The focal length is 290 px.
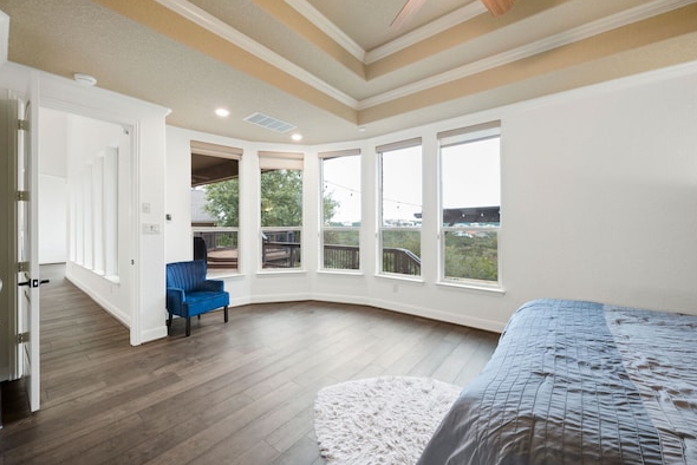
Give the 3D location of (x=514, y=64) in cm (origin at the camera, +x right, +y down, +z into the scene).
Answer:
(158, -161, 273)

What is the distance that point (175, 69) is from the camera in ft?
8.02

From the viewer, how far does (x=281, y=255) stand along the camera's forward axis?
16.2ft

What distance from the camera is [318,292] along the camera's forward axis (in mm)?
4911

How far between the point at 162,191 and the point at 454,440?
3.59m

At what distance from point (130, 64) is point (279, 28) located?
1.27 metres

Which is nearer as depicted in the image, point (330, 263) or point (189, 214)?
point (189, 214)

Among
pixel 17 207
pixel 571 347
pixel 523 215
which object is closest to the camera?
pixel 571 347

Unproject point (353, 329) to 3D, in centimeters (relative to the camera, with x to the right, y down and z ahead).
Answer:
(6, 120, 358)

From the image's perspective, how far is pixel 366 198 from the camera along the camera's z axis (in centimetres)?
460

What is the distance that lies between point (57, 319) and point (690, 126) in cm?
752

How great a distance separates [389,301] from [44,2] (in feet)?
14.5

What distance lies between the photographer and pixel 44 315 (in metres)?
4.12

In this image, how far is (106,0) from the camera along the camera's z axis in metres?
1.75

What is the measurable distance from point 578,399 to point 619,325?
3.94ft

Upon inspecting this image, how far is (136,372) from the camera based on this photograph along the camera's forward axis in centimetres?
254

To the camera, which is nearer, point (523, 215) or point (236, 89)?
point (236, 89)

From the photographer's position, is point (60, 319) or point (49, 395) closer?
point (49, 395)

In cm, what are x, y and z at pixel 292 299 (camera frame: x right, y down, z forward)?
(-95, 112, 486)

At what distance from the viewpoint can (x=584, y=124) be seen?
2.96 meters

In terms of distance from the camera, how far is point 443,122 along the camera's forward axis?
381cm

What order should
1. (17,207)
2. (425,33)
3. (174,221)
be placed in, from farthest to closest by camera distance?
(174,221), (425,33), (17,207)

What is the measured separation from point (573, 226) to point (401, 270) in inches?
86.9
